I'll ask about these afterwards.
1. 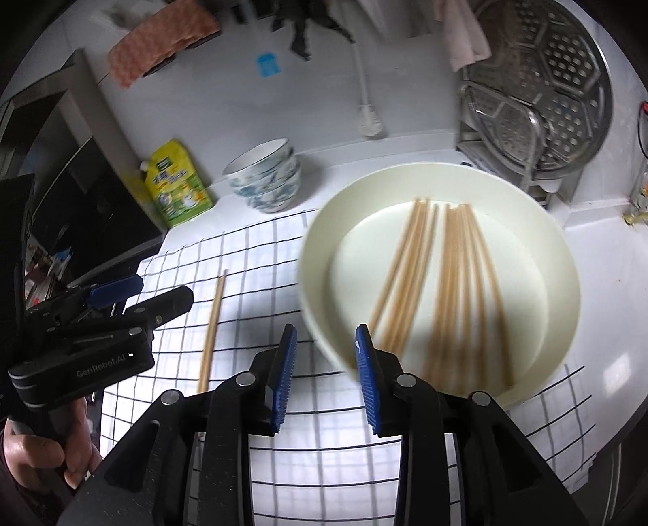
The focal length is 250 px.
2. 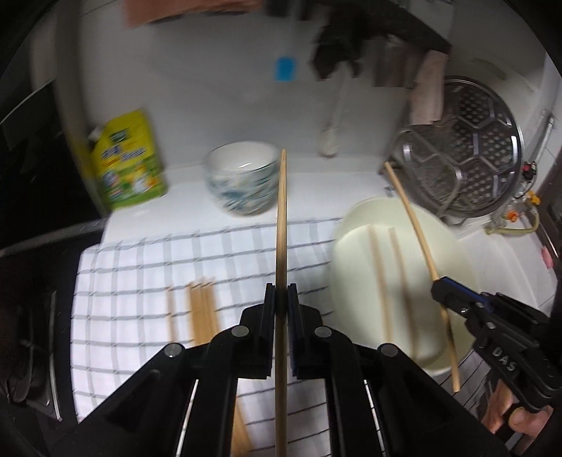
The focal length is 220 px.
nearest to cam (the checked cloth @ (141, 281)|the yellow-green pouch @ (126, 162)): the checked cloth
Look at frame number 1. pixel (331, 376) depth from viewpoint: 238mm
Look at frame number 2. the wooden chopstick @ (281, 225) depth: 150mm
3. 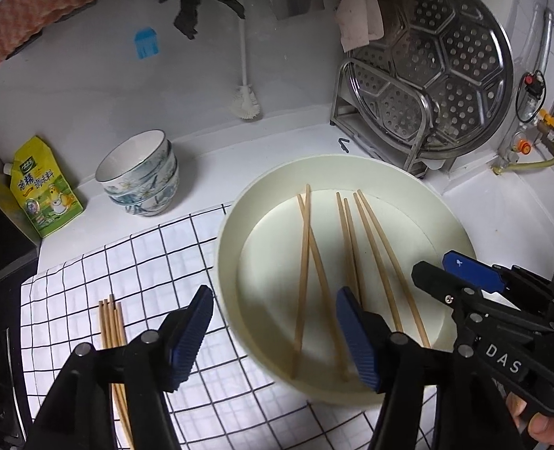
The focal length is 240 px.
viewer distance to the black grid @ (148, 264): 290mm
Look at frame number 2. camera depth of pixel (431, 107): 296mm
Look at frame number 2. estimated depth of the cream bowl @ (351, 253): 323mm
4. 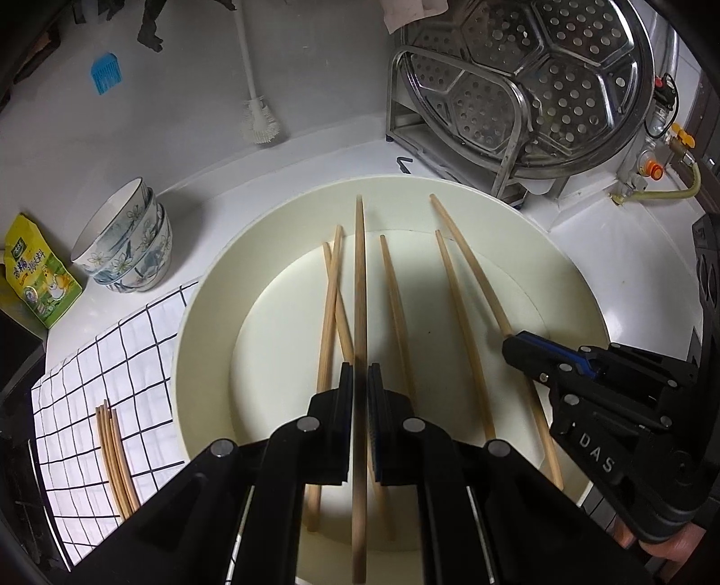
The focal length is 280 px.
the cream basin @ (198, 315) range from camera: 158mm
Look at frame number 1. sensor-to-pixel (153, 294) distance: 368mm
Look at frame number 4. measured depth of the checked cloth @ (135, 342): 214mm
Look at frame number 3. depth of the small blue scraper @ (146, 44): 202mm
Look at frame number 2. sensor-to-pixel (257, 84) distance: 304mm
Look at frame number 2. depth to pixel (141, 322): 231mm
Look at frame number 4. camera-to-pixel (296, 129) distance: 320mm
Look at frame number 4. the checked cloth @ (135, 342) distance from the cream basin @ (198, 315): 143mm
